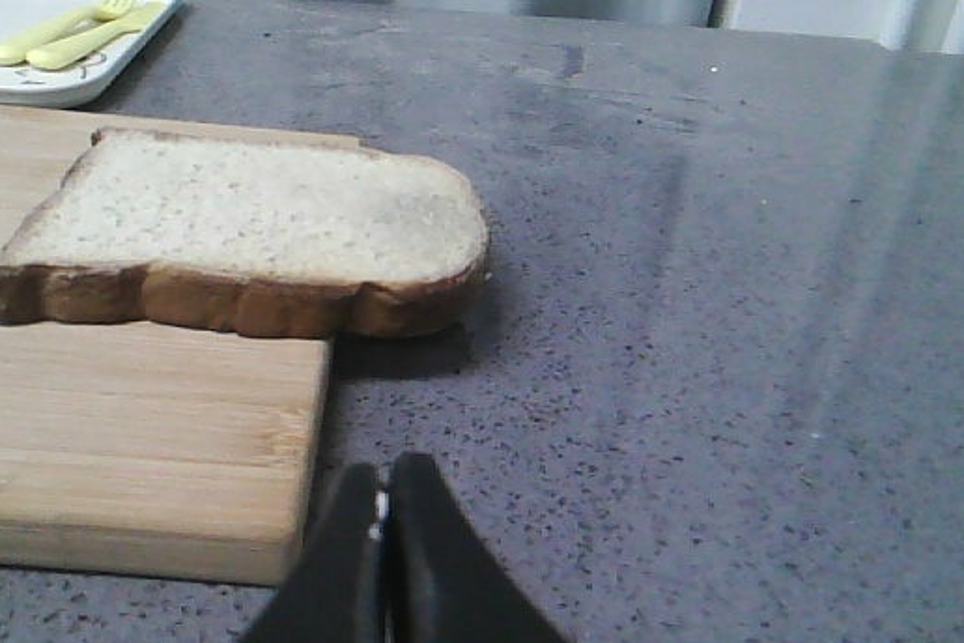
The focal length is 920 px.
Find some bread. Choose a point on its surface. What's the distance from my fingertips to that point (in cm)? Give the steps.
Where the fingertips would meet: pixel (402, 530), depth ≈ 11.7 cm
Bread: pixel (256, 234), depth ≈ 27.3 cm
Ahead = object depth - fingertip depth = 27.3 - 11.7 = 15.6 cm
Right of the fingertips ≈ -3.9 cm
Down from the fingertips ≈ -4.5 cm
Straight-line distance = √(ahead² + right² + down²) = √(15.6² + (-3.9)² + (-4.5)²) = 16.7 cm
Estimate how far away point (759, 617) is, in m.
0.20
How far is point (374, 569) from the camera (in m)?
0.09
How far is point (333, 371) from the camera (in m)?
0.27
